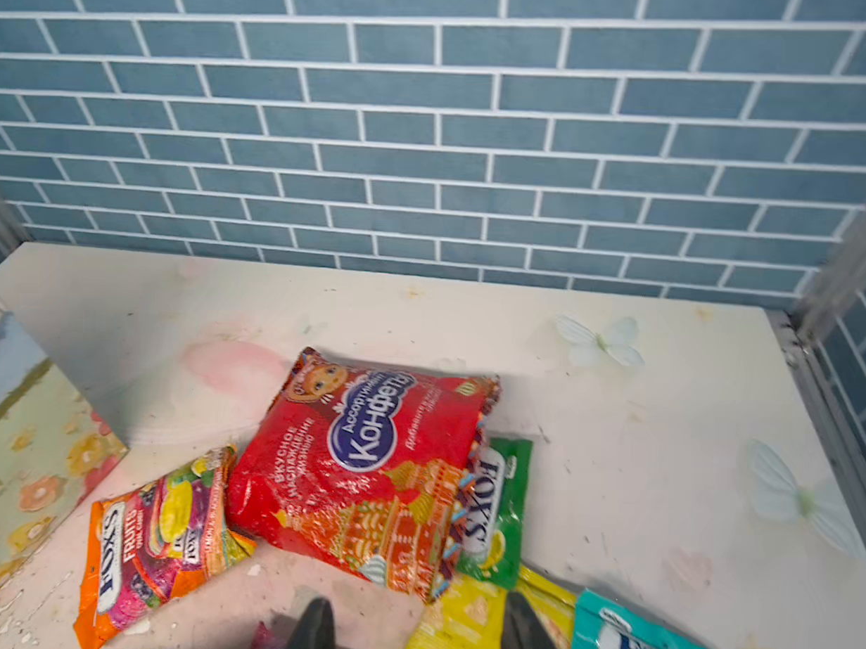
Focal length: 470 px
the large red packet at pixel x=353, y=463 physical width (centimetres): 20
the large red packet at pixel x=353, y=463 ↔ the green chips packet at pixel x=494, y=527 distance (centimetres): 13
